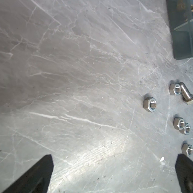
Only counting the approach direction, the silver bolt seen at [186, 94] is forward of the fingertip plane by 7 inches.
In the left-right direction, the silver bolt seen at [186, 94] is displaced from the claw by 6 inches to the right.
